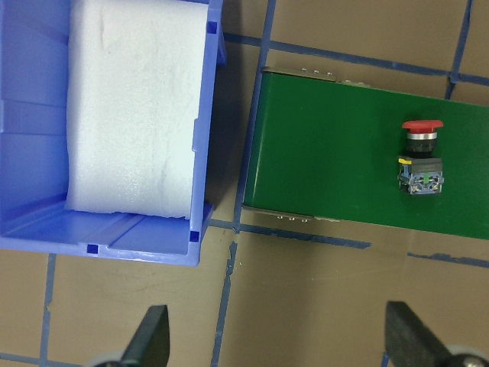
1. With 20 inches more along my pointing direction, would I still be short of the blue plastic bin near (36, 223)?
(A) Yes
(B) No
(B) No
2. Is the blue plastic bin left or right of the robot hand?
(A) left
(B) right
(A) left
